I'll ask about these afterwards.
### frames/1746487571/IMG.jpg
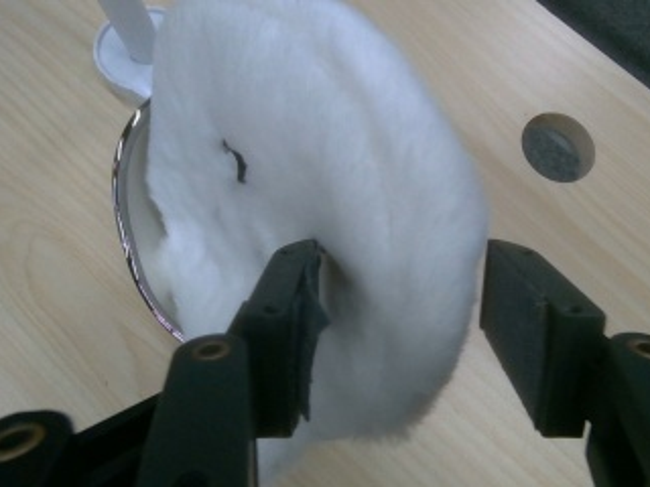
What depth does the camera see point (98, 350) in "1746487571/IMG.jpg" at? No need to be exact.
24 cm.

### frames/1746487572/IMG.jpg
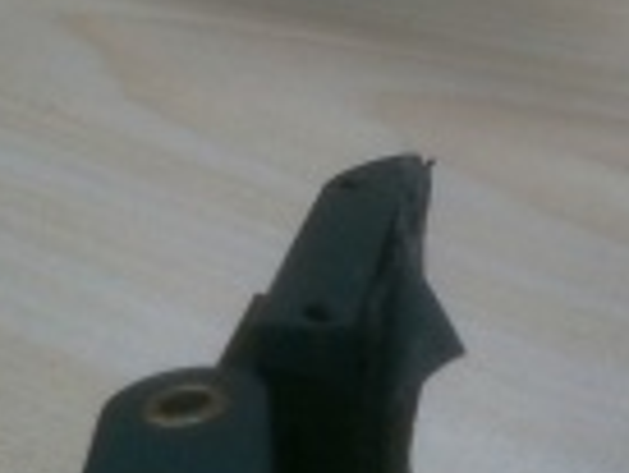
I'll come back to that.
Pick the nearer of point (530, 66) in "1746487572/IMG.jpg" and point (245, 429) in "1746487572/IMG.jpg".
Point (245, 429) in "1746487572/IMG.jpg".

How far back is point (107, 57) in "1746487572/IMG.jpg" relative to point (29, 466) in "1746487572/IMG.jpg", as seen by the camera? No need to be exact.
5 cm.

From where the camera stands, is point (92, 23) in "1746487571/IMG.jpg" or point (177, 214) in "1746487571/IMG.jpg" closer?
Point (177, 214) in "1746487571/IMG.jpg".

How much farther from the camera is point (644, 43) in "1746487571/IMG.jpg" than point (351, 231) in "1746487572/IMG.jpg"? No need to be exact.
103 cm.

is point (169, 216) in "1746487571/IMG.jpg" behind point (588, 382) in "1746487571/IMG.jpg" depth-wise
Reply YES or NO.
YES.

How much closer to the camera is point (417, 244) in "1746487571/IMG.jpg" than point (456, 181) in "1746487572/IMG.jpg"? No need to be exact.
8 cm.

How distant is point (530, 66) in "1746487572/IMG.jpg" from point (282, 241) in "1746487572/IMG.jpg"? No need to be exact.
6 cm.

